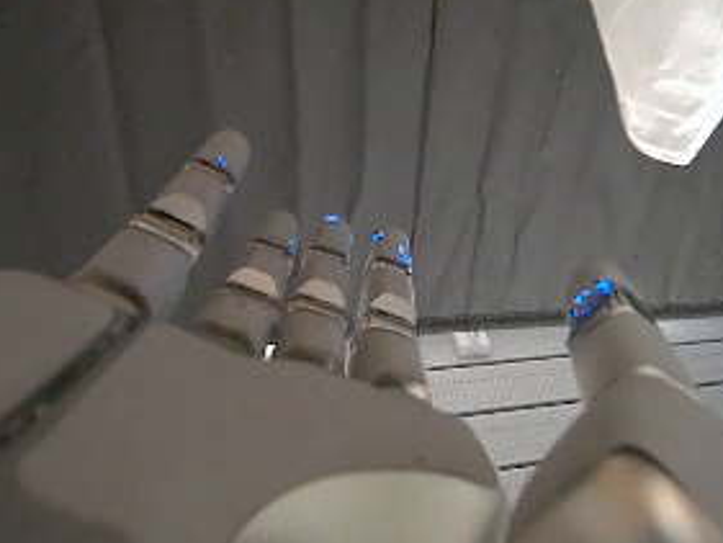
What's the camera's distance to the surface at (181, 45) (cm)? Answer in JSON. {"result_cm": 64}
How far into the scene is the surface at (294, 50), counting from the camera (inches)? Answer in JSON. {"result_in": 26}
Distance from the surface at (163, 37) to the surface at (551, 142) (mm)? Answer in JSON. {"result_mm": 505}
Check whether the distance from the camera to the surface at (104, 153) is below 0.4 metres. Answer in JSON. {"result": false}
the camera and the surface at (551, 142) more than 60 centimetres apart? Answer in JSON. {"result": true}
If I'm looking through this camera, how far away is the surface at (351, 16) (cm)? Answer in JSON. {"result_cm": 65}
